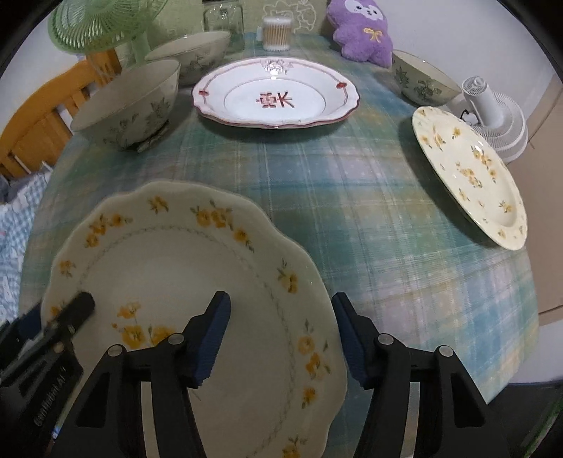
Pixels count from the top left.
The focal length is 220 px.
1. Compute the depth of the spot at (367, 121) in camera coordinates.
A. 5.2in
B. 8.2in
B. 8.2in
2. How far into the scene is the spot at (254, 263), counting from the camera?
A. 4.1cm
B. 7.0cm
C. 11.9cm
C. 11.9cm
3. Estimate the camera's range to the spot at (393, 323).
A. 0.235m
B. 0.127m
B. 0.127m
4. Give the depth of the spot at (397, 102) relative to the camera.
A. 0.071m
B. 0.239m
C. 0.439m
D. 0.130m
B. 0.239m
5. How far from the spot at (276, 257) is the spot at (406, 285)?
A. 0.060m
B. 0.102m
B. 0.102m
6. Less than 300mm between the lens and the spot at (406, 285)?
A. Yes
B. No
A. Yes
